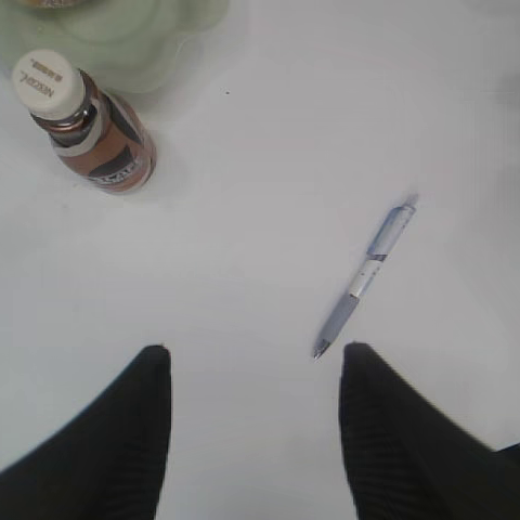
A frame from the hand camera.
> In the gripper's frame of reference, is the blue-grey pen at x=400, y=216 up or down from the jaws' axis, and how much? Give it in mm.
down 56
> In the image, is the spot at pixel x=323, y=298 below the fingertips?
no
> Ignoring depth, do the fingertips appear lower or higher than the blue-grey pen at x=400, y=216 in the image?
lower
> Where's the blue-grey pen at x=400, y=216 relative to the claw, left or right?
right
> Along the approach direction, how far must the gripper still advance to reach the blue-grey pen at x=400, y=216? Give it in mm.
292
